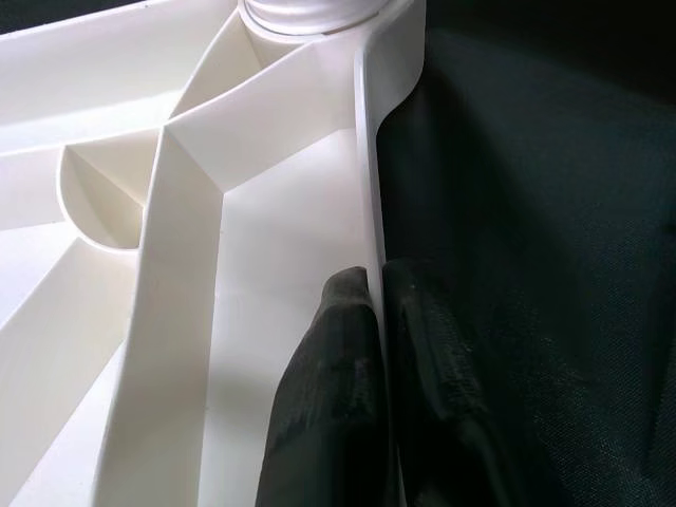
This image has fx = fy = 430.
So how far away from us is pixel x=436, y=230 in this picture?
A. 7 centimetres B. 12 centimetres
B
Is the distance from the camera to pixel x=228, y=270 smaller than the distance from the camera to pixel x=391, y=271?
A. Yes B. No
B
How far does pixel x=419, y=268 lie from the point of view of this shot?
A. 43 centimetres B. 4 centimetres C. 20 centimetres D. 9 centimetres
D
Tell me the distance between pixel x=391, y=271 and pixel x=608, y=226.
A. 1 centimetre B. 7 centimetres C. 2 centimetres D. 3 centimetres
B
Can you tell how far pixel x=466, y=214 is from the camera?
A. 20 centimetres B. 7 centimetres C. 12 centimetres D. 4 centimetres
C
